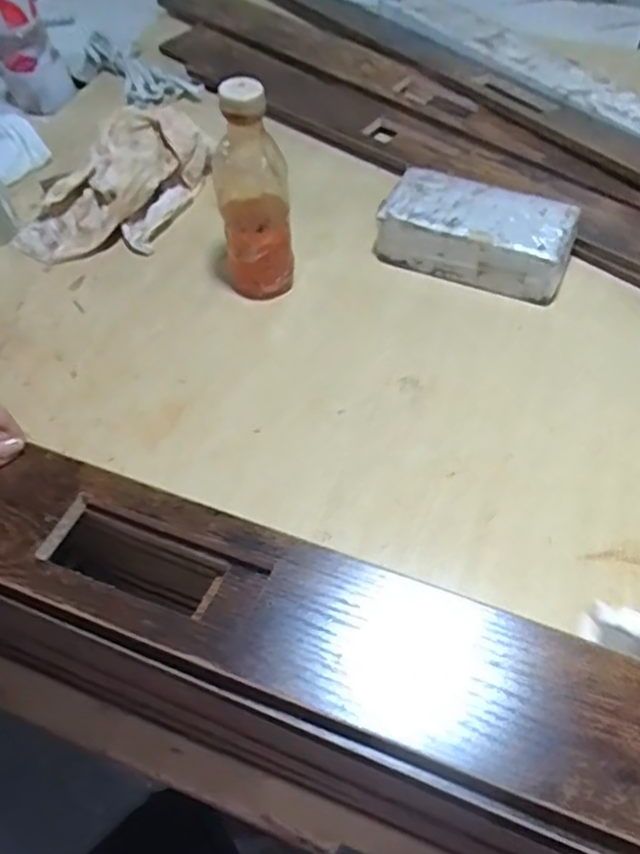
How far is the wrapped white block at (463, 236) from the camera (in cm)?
72.7
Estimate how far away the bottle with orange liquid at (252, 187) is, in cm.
64.8
